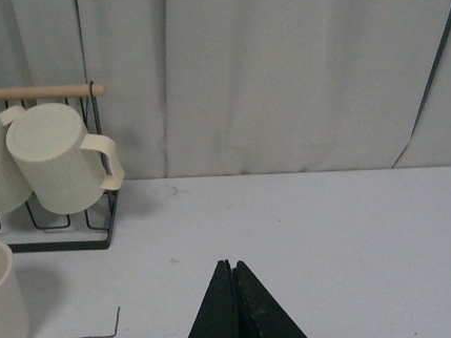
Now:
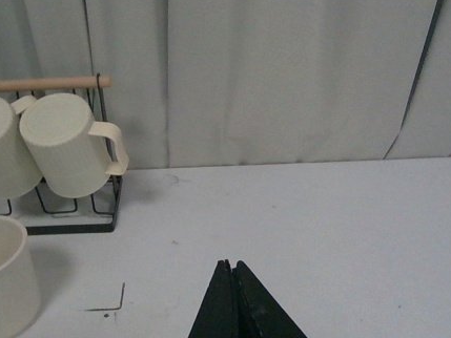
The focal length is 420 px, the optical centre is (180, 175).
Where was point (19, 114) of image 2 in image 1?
[6, 127]
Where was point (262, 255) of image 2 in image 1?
[267, 275]
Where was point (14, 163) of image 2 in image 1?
[1, 178]
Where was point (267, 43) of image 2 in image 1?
[271, 48]
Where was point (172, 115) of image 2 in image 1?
[171, 124]
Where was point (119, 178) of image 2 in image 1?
[114, 192]
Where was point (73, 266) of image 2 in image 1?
[65, 287]
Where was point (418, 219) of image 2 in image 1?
[432, 234]
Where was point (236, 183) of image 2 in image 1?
[238, 194]
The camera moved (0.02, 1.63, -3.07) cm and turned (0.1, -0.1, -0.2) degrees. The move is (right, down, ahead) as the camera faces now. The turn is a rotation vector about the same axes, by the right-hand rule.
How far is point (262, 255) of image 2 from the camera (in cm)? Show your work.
In image 1: (267, 275)
Lens distortion: small
Corrected for the turn = (267, 275) rotated by (-0.1, 0.1, 0.2) degrees = (267, 276)
Disparity in y = 276 - 255 = 21 px
Pixels from centre = 276 - 175 = 101 px
Depth = (focal length * move down - pixels from centre * move ahead) / disparity = (420 * 1.63 - 101 * (-3.07)) / 21 = (684.6 - (-310.07)) / 21 = 994.67 / 21 = 47.4 cm
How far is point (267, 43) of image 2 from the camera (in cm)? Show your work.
In image 1: (271, 48)
Lens distortion: small
Corrected for the turn = (271, 48) rotated by (-0.1, 0.1, 0.2) degrees = (272, 49)
Disparity in y = 49 - 43 = 6 px, too small to triangulate
Depth by eye ≈ 52.2 cm
